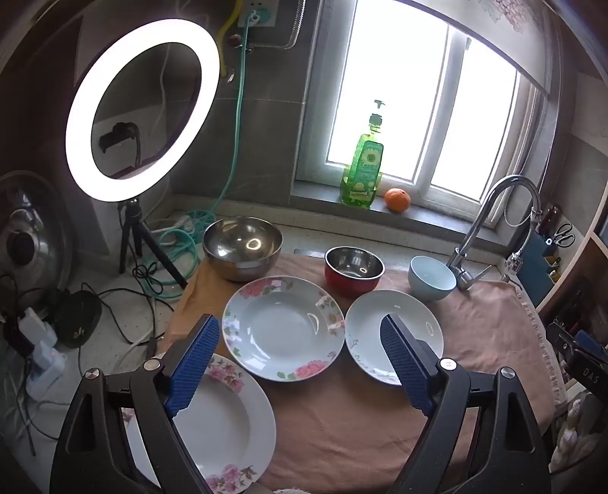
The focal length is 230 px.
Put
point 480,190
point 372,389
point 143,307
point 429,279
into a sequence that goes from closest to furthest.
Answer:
point 372,389 < point 143,307 < point 429,279 < point 480,190

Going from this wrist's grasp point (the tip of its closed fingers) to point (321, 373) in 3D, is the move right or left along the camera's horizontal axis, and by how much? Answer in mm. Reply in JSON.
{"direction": "right", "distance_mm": 31}

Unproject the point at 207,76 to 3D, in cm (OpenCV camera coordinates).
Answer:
(-13.7, -26.2, 25.5)

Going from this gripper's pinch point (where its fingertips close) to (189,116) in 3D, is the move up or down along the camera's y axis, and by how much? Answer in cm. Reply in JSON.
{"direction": "up", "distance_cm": 25.4}

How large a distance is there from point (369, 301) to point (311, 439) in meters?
0.245

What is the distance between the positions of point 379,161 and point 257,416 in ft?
1.831

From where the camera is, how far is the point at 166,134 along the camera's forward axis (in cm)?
49.2

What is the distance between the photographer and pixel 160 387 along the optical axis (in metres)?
0.061

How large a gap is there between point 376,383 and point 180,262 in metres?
0.450

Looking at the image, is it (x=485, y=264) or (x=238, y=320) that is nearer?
(x=238, y=320)

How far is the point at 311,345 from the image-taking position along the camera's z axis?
0.325 m

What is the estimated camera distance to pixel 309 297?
1.236ft

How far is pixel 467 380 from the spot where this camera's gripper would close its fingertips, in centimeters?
9.5

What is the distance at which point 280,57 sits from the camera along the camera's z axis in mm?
378

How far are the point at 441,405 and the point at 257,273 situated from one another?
13.69 inches

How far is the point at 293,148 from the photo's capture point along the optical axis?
0.516 metres

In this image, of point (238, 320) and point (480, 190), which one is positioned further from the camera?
point (480, 190)

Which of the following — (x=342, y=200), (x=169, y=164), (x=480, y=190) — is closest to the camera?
(x=169, y=164)

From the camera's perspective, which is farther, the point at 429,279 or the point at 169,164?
the point at 429,279

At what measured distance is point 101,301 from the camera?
1.107 ft

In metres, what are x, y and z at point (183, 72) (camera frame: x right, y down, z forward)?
(-0.281, -0.435, 0.385)

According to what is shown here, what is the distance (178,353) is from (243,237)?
37.4cm

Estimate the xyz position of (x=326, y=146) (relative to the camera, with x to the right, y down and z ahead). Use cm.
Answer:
(7.7, -30.5, 62.1)

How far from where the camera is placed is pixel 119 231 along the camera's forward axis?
0.406m

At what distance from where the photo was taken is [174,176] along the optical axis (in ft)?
1.892

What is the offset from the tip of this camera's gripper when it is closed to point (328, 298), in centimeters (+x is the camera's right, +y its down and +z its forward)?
(4.6, 3.8, 23.7)

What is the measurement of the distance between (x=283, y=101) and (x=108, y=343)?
60.4 centimetres
